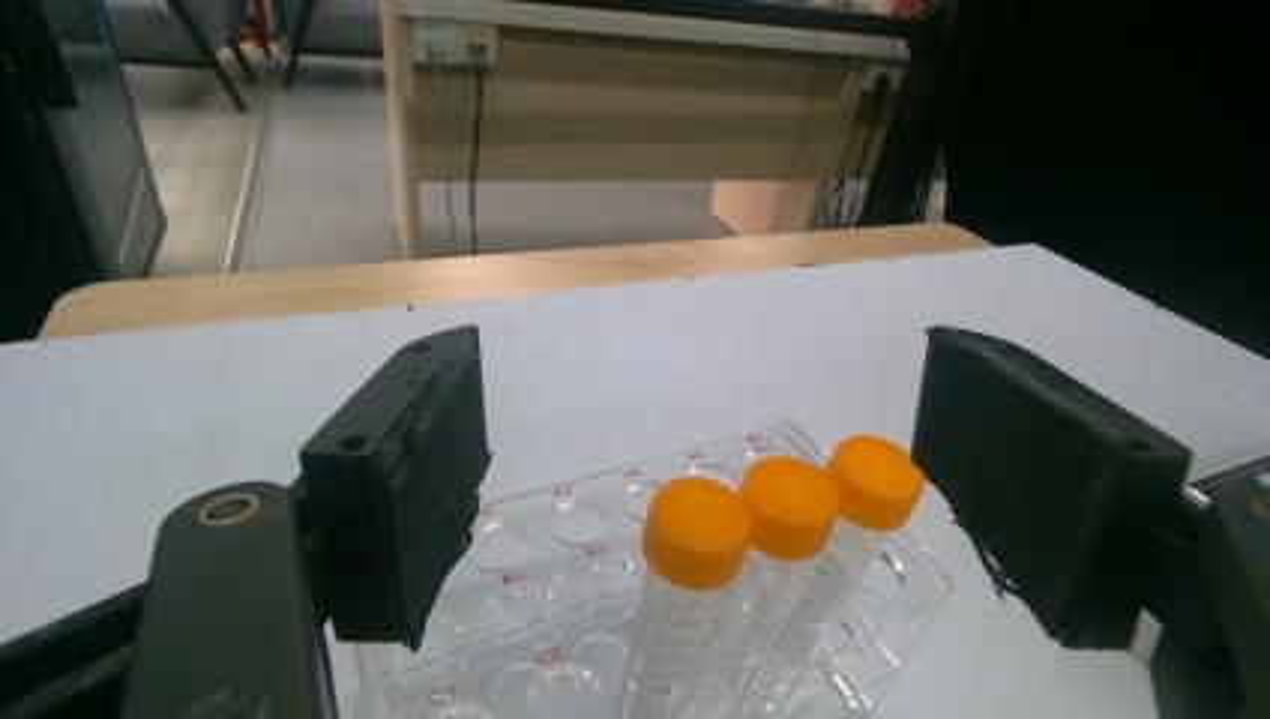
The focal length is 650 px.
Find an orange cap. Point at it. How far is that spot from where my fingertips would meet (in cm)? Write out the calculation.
Where the fingertips would meet: at (692, 371), depth ~ 11.2 cm
Orange cap: at (693, 540), depth ~ 12.1 cm
Forward = object depth - fingertip depth = 12.1 - 11.2 = 0.9 cm
Right of the fingertips ~ 0.1 cm
Down from the fingertips ~ 3.2 cm
Straight-line distance = sqrt(forward**2 + right**2 + down**2) = sqrt(0.9**2 + 0.1**2 + 3.2**2) = 3.3 cm
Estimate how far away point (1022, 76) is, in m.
1.262
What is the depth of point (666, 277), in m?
0.528
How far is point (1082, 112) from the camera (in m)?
1.145
